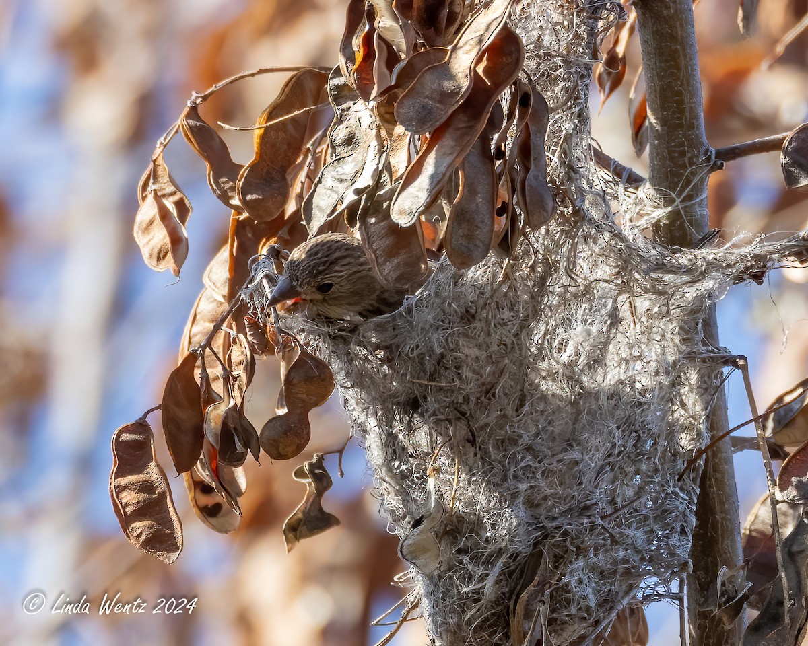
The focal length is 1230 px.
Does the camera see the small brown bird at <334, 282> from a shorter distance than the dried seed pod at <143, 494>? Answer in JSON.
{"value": false}

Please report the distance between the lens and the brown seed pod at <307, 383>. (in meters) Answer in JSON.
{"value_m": 0.353}

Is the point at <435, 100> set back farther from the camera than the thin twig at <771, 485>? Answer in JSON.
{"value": false}

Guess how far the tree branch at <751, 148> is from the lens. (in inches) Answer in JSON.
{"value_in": 15.4}

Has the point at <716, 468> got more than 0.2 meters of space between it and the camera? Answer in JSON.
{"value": true}

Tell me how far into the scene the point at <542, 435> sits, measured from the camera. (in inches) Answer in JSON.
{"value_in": 14.4}

